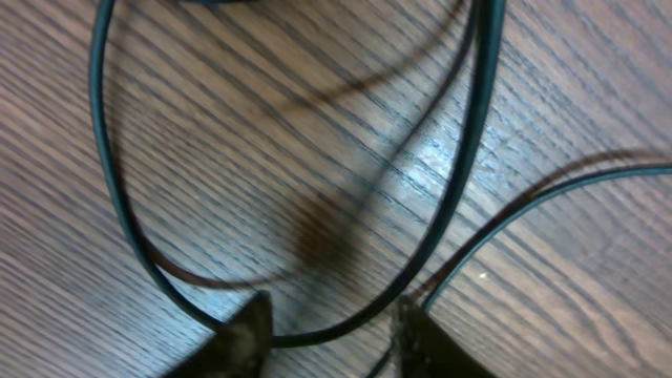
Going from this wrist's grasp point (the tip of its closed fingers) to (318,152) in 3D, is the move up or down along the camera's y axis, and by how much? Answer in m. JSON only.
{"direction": "up", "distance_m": 0.046}

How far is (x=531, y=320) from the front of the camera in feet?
0.41

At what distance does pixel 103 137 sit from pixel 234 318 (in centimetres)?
7.4

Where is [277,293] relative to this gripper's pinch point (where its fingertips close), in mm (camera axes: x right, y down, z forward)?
(-20, 3, 24)

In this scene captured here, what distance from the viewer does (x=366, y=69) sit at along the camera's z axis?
106 mm

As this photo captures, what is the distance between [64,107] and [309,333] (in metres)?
0.11

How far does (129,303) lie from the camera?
0.12m

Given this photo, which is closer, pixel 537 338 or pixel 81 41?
pixel 81 41

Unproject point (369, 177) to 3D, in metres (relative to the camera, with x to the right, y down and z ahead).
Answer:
(0.011, -0.004, 0.113)

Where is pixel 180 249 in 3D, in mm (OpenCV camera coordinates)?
(-53, 20, 115)

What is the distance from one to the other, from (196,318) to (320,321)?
0.04m

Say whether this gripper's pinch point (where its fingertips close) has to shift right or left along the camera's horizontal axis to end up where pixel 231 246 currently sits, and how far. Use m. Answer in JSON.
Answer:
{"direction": "left", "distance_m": 0.035}

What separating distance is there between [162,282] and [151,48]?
76mm

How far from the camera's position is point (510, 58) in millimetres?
107

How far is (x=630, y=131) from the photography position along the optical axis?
0.371 ft

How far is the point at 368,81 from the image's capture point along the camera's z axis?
10.7 cm

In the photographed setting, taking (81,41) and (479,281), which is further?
(479,281)

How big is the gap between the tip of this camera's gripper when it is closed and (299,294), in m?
0.03

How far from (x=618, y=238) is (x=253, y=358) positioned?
12.9cm

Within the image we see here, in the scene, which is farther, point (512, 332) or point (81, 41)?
point (512, 332)

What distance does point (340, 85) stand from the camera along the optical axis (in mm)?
107

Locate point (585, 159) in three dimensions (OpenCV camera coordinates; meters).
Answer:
(0.084, -0.010, 0.114)

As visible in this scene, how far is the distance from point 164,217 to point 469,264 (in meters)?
0.11

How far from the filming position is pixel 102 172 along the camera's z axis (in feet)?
0.36

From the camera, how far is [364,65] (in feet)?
0.35
